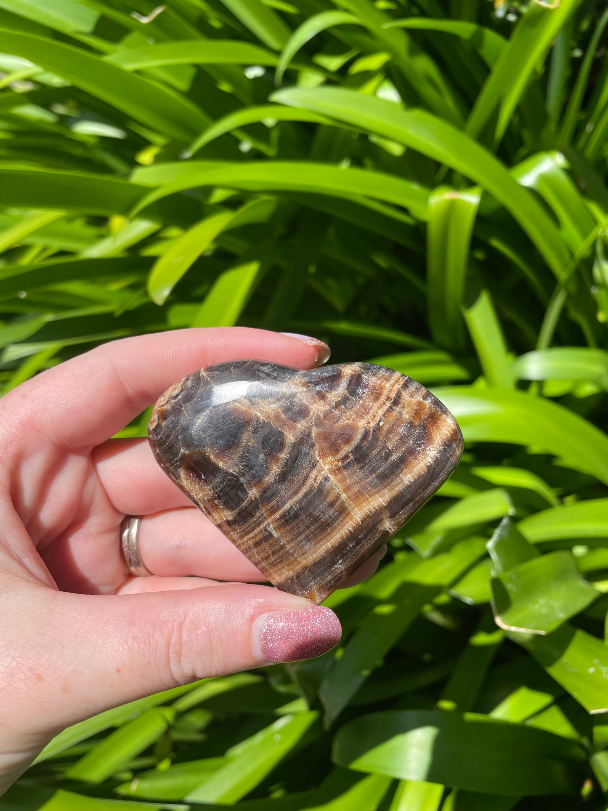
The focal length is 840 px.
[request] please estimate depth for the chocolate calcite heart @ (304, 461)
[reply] around 6.7 in
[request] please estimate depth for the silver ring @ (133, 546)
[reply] around 8.2 in
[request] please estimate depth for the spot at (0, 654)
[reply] around 5.8 in
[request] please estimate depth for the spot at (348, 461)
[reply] around 6.6 in
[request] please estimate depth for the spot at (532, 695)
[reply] around 8.2 in
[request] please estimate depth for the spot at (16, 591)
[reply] around 6.0 in
